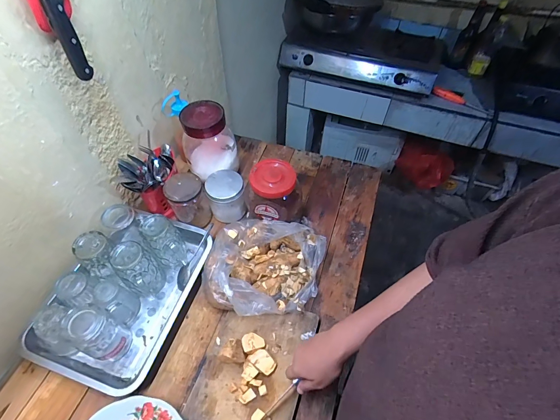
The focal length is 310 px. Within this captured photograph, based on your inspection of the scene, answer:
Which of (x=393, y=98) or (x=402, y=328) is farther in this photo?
(x=393, y=98)

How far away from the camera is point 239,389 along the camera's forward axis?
544mm

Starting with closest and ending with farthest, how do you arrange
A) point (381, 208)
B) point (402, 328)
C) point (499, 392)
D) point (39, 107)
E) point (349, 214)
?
1. point (499, 392)
2. point (402, 328)
3. point (39, 107)
4. point (349, 214)
5. point (381, 208)

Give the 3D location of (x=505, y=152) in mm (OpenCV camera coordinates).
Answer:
(1001, -254, 1369)

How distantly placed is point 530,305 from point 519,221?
105 mm

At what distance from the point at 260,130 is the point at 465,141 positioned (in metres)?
0.998

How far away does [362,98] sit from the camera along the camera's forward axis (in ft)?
4.682

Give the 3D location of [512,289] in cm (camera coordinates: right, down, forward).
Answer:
(17.1, 5.8, 22.6)

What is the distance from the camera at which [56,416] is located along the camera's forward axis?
1.751 ft

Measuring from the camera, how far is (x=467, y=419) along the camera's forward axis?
0.203m

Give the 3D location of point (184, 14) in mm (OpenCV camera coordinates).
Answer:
(-244, -499, 788)

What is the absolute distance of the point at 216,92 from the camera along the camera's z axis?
105.6 cm

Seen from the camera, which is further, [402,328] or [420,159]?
[420,159]

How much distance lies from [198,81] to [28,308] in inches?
27.79

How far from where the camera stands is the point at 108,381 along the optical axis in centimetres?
56.2

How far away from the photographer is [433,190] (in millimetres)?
1786

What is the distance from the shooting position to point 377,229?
1643mm

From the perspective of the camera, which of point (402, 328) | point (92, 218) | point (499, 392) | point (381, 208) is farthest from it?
point (381, 208)

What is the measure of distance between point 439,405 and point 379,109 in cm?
139.2

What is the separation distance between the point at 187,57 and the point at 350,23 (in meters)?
0.770

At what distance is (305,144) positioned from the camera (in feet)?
6.129

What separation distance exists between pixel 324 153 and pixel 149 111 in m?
1.332
